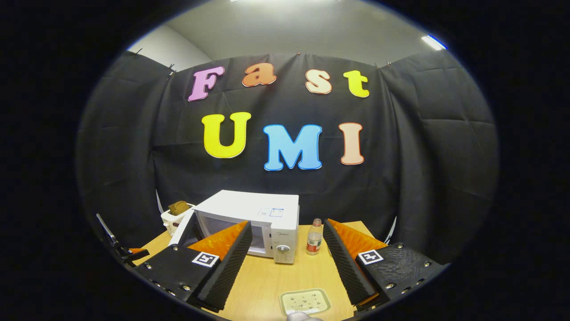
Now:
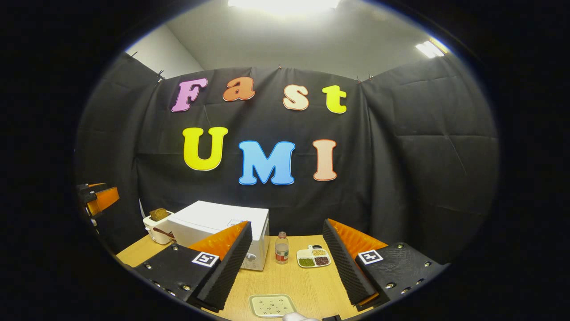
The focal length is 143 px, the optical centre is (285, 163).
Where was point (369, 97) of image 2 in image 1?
[390, 82]
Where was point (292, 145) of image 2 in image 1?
[318, 128]
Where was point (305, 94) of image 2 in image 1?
[327, 79]
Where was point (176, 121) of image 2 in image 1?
[194, 109]
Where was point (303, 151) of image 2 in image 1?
[330, 134]
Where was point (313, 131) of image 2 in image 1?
[339, 115]
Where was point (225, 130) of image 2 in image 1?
[248, 115]
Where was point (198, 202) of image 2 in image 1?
[222, 192]
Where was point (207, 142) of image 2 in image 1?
[229, 129]
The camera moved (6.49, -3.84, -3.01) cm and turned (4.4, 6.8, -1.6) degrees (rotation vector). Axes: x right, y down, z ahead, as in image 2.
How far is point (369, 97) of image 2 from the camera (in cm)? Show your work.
Same point in image 1: (390, 82)
Lens distortion: too large to triangulate
Depth by eye: about 82.0 cm
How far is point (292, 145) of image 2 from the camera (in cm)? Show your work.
Same point in image 1: (318, 128)
Lens distortion: too large to triangulate
Depth by eye: about 86.8 cm
